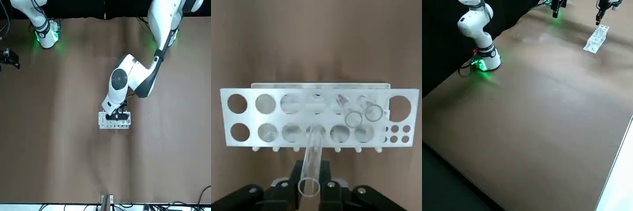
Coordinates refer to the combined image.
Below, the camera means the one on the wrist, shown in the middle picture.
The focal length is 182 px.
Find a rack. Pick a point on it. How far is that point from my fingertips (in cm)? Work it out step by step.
Where the fingertips would meet: pixel (313, 170), depth ≈ 15.6 cm
Rack: pixel (243, 117), depth ≈ 20.6 cm
Forward = object depth - fingertip depth = 20.6 - 15.6 = 5.0 cm
Right of the fingertips ≈ -8.3 cm
Down from the fingertips ≈ -4.5 cm
Straight-line distance = √(forward² + right² + down²) = √(5.0² + (-8.3)² + (-4.5)²) = 10.7 cm
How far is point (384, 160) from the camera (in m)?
0.322
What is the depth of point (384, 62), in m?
0.285
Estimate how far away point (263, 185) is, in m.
0.336
